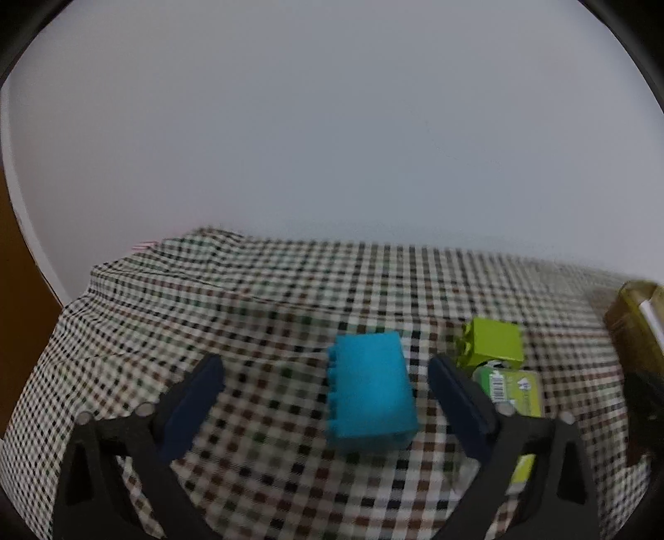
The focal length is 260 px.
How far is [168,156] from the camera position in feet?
0.831

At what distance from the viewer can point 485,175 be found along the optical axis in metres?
0.202

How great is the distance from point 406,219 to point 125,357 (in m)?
0.296

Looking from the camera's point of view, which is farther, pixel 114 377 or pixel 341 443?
pixel 114 377

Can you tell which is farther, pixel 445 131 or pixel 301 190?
pixel 301 190

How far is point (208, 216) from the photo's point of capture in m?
0.298

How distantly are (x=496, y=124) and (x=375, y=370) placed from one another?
0.793 feet

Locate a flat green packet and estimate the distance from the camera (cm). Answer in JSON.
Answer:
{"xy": [514, 391], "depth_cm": 9.9}

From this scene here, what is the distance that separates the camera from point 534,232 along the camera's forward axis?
0.708 feet

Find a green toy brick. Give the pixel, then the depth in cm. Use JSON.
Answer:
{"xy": [494, 343], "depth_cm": 12.2}

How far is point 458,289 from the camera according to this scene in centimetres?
19.8

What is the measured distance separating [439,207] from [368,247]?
0.284ft

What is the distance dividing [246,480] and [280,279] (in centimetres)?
16.2

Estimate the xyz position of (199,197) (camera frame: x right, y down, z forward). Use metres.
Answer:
(-0.160, -0.108, 0.283)

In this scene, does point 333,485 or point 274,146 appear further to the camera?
point 274,146

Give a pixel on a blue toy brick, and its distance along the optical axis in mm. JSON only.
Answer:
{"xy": [369, 395], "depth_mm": 104}

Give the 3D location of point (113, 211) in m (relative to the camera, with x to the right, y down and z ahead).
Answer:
(-0.374, -0.125, 0.322)

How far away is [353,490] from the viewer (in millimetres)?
93

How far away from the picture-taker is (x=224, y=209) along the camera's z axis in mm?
288

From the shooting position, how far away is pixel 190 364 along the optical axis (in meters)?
0.154
